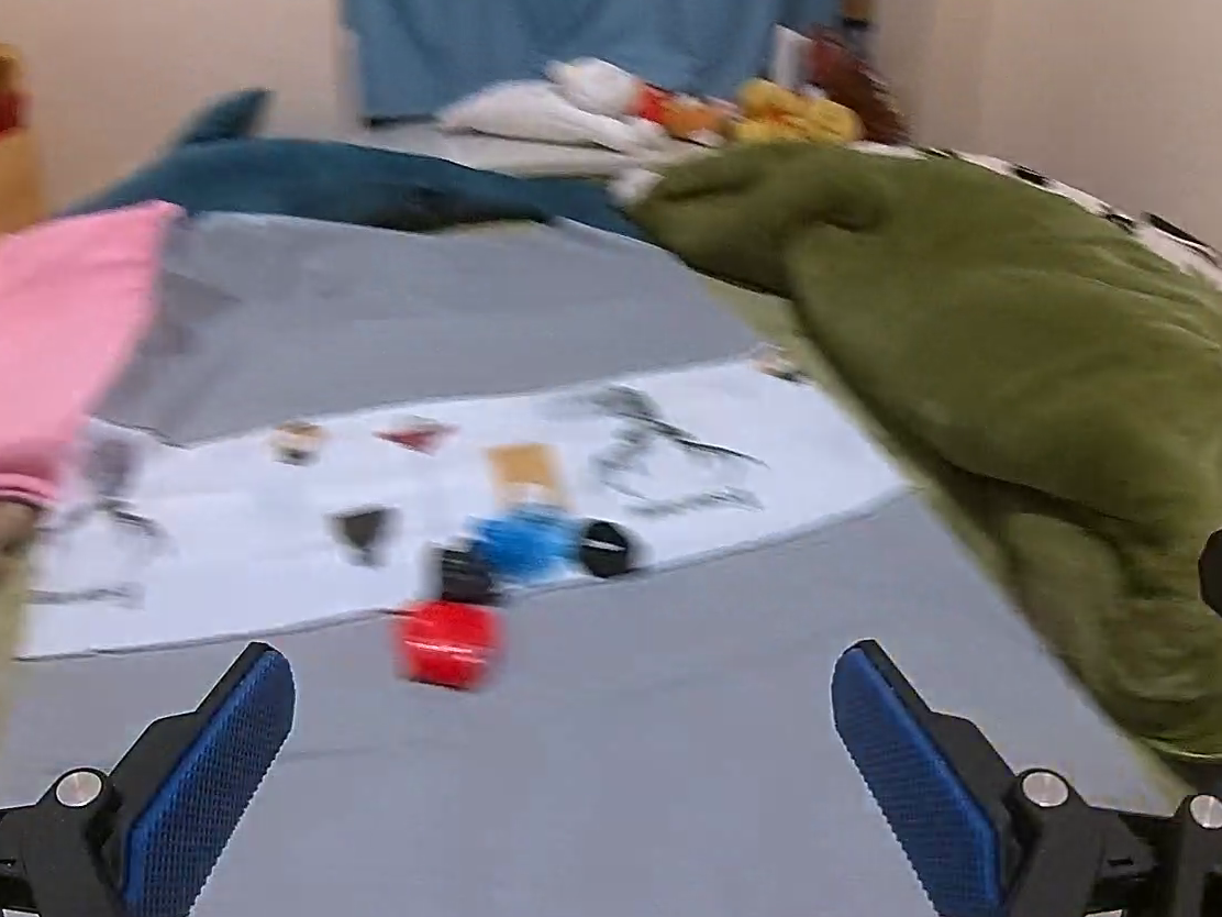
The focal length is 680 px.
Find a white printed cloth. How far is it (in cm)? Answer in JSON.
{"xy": [302, 532], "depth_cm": 59.0}
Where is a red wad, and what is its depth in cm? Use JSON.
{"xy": [447, 642], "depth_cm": 48.3}
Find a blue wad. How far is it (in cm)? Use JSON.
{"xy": [522, 543], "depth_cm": 58.0}
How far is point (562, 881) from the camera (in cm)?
36.0
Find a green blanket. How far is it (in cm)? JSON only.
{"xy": [1061, 422], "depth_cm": 50.0}
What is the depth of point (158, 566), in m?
0.543
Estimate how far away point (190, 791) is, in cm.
7.2
